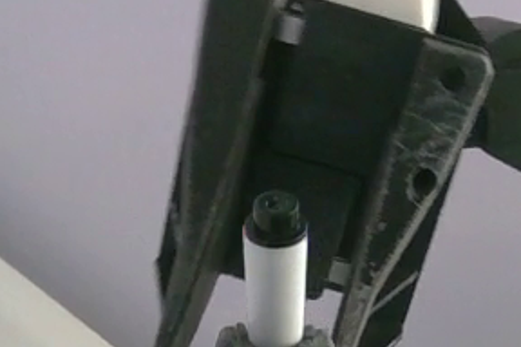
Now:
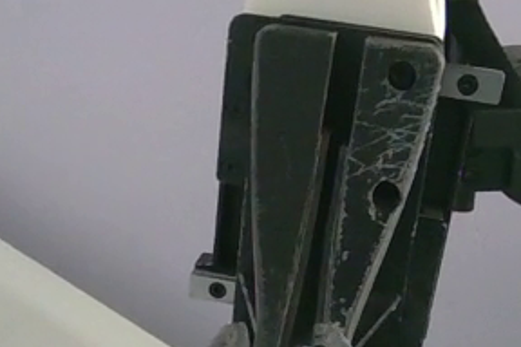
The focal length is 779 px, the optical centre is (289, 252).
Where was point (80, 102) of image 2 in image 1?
[30, 80]
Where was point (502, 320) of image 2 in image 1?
[409, 340]
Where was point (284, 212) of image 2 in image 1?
moved
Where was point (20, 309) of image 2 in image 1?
out of view
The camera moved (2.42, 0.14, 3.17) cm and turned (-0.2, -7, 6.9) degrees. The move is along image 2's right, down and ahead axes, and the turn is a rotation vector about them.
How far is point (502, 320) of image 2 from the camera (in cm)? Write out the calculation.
Match in image 1: (409, 340)
Lens distortion: small
Without the rotation = (409, 340) rotated by (0.2, 7, -6.9) degrees = (518, 318)
Shift in x = 518 - 502 = 16 px
Pixels from centre = 518 - 289 = 229 px
Depth = (focal length * move right - pixels from centre * move ahead) / shift = (779 * 2.42 - 229 * 3.17) / 16 = (1885.18 - 725.93) / 16 = 1159.25 / 16 = 72.5 cm
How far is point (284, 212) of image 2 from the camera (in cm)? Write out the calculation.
Match in image 1: it moved, so can't triangulate
Estimated depth: about 20.4 cm
